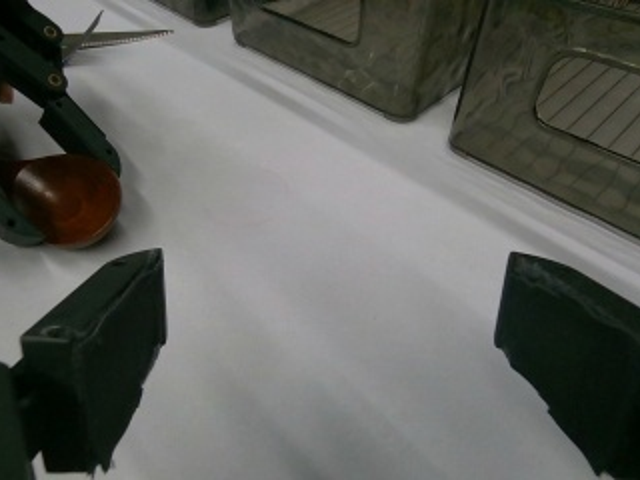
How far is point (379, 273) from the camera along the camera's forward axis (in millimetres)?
169

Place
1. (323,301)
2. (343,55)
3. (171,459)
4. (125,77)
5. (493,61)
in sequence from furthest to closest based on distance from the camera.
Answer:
(125,77) > (343,55) > (493,61) > (323,301) > (171,459)

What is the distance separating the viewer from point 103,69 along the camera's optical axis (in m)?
0.277

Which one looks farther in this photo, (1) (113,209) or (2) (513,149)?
(2) (513,149)

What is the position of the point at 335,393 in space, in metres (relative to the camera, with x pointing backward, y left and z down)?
(-0.138, -0.005, 0.048)

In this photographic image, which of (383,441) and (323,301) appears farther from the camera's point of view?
(323,301)

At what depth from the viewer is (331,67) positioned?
24.6 cm

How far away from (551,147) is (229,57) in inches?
8.02

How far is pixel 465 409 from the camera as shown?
0.135m

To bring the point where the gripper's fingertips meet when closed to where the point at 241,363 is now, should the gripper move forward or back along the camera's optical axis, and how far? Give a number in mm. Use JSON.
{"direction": "forward", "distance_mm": 32}

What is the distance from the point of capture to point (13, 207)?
159 mm

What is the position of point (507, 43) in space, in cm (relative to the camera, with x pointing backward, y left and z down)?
(-17.4, -7.2, -7.7)

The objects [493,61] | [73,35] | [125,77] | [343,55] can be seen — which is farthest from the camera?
[73,35]

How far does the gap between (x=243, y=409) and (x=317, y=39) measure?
19.7 cm

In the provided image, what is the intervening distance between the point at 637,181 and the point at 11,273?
24.5 centimetres

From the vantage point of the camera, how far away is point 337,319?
0.511ft

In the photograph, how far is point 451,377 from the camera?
142mm

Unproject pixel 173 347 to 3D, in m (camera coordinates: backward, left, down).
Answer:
(-0.148, 0.051, 0.037)

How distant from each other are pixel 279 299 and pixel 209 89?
0.159 m

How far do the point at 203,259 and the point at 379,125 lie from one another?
0.120 m

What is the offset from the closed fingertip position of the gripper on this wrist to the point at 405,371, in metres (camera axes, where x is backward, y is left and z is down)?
(-0.030, -0.027, 0.036)

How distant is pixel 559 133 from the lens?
0.178 meters

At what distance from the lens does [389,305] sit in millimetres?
160

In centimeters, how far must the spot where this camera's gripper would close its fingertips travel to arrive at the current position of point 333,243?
6.7

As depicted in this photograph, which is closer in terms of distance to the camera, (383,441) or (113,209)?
(383,441)

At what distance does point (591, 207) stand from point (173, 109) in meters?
0.214

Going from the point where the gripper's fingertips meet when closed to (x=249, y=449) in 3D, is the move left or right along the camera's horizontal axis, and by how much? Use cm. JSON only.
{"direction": "left", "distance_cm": 2.1}
